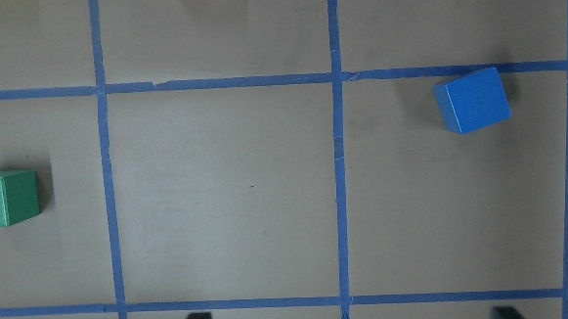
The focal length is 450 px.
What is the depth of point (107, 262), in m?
0.492
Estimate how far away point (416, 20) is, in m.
0.454
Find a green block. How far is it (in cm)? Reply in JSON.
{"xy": [18, 184], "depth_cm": 45.3}
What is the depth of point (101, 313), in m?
0.499
